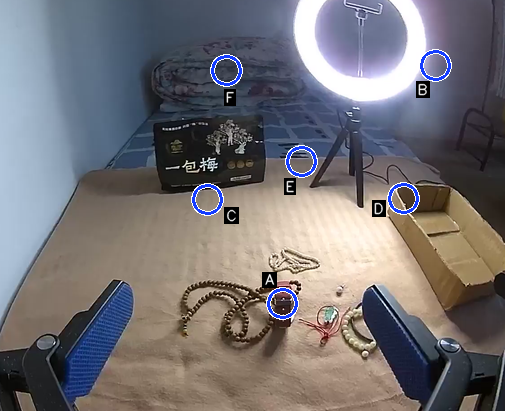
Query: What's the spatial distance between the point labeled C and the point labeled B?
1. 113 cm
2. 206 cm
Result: 2
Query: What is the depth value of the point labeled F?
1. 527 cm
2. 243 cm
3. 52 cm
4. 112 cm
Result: 4
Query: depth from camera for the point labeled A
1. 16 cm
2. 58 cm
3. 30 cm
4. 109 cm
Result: 3
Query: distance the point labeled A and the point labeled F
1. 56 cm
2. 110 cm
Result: 2
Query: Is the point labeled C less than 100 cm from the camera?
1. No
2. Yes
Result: 2
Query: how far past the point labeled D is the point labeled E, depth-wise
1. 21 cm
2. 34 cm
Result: 1
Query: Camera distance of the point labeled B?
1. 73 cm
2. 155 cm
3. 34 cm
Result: 2
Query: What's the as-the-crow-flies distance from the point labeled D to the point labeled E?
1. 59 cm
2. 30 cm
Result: 2
